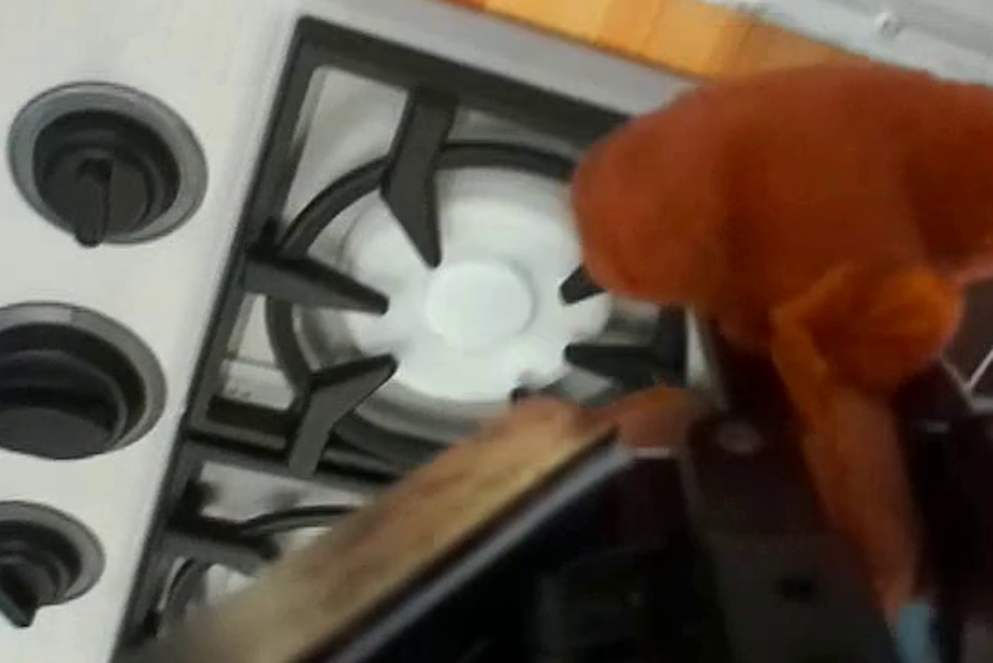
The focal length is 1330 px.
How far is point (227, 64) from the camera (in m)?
0.33
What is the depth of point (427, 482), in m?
0.12
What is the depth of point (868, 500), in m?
0.13
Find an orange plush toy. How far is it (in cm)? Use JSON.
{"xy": [797, 206], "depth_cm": 14.3}
